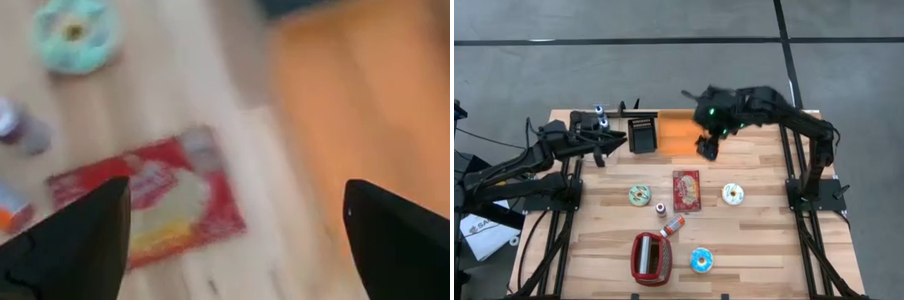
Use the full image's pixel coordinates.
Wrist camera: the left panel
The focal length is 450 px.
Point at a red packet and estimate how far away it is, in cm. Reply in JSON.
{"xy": [149, 194], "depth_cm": 41.2}
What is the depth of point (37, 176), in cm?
43.1
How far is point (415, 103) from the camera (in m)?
0.44
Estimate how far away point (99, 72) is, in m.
0.45
